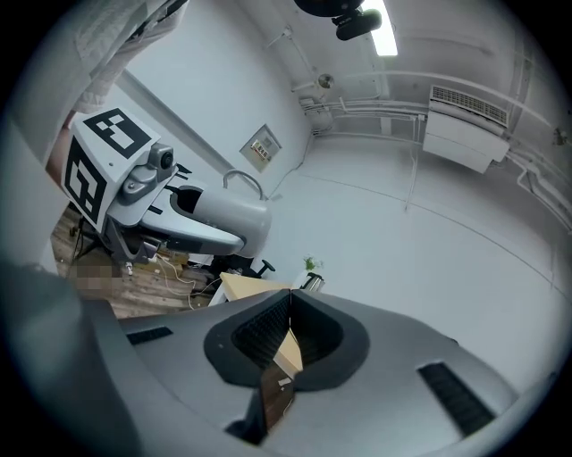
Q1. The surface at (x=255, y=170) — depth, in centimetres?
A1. Its depth is about 171.7 centimetres.

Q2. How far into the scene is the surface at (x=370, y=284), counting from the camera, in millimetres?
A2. Maybe 1064 millimetres.

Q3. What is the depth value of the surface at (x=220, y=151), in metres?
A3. Depth: 1.312 metres.

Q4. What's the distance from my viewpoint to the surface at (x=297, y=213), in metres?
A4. Roughly 1.776 metres from the viewpoint.

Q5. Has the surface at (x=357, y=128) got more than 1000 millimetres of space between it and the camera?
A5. yep

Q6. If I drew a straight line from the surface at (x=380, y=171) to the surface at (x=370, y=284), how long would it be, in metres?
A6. It's about 1.304 metres.

